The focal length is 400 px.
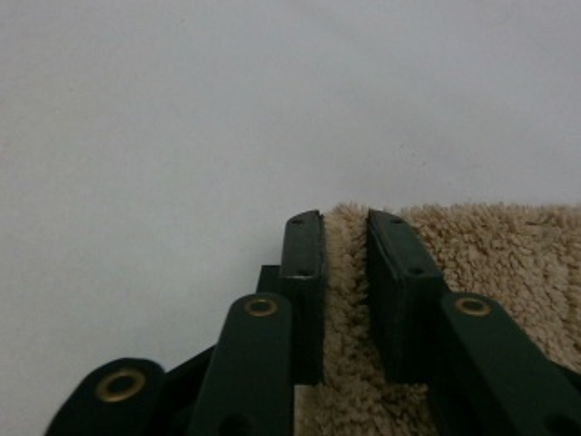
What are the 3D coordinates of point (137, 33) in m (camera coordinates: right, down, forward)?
(-0.060, -0.073, 0.158)

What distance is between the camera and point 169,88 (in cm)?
14.6

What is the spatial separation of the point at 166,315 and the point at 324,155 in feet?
0.233

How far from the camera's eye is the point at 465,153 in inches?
5.40

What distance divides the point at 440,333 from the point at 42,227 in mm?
115

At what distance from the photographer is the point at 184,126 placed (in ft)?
0.455

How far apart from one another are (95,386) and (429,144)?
0.123 m

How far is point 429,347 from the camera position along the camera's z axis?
0.073 metres

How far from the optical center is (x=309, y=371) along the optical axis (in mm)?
73

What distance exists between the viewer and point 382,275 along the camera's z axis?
0.081 m

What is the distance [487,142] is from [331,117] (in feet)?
0.189

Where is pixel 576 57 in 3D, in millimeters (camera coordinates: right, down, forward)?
(122, -69, 161)

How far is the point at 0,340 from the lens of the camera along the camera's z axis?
10.7 centimetres

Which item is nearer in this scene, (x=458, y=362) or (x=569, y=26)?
(x=458, y=362)

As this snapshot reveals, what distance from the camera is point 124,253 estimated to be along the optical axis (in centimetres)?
11.8

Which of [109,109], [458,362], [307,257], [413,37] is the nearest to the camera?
[458,362]

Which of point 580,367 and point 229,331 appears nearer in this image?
point 229,331
